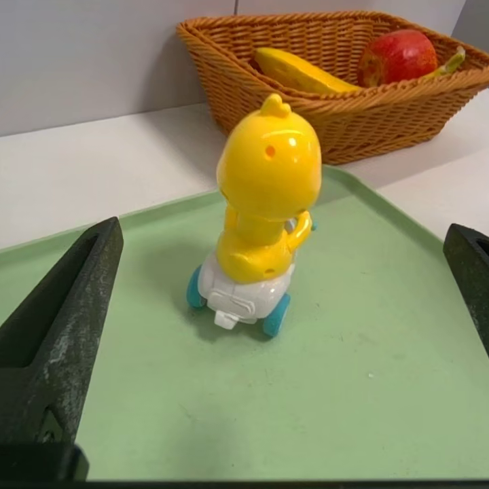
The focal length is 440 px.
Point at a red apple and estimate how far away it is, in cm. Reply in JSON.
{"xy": [399, 58], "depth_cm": 43.8}
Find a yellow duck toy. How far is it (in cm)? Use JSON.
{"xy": [268, 170], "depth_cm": 19.4}
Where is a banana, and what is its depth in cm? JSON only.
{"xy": [286, 68], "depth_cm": 43.2}
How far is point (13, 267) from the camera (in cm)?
26.3
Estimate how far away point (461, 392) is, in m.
0.239
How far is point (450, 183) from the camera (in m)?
0.416
